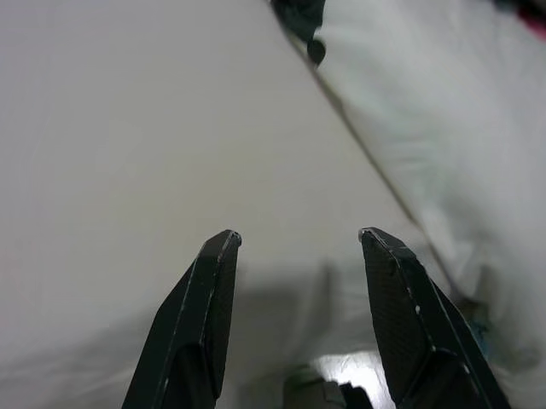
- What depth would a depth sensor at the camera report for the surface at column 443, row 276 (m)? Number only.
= 0.187
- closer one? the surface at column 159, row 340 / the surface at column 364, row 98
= surface at column 159, row 340
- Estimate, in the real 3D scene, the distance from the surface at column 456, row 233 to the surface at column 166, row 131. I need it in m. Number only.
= 0.179
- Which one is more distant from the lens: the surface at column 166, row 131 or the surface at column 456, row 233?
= surface at column 166, row 131
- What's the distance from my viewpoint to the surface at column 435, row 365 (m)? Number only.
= 0.068
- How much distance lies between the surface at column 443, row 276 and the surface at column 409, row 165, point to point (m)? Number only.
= 0.062
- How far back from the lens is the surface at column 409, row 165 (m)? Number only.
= 0.194
